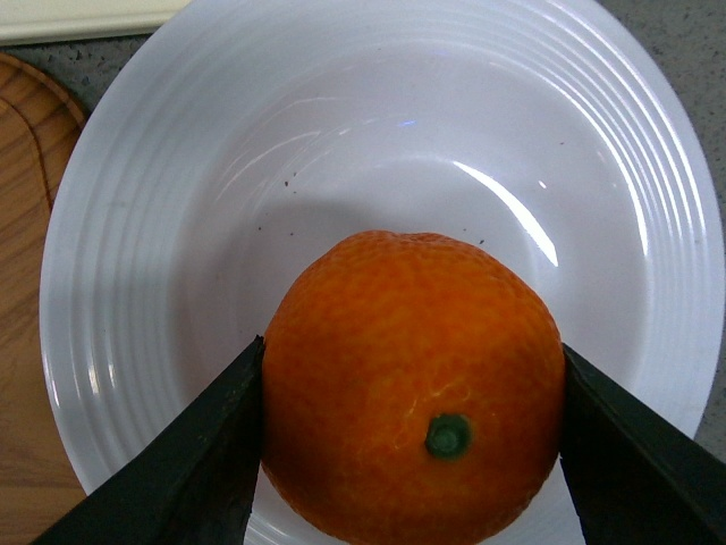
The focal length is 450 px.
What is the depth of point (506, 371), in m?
0.079
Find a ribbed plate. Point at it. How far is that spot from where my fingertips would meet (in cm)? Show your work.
Where the fingertips would meet: at (408, 361), depth: about 10.2 cm
Ribbed plate: at (149, 170), depth: about 11.5 cm
Ahead = object depth - fingertip depth = 11.5 - 10.2 = 1.3 cm
Right of the fingertips: about -6.5 cm
Down from the fingertips: about -4.6 cm
Distance = sqrt(ahead^2 + right^2 + down^2) = sqrt(1.3^2 + (-6.5)^2 + (-4.6)^2) = 8.1 cm
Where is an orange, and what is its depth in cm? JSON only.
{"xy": [414, 385], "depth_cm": 7.6}
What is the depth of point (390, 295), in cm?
8.2
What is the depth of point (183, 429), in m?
0.071
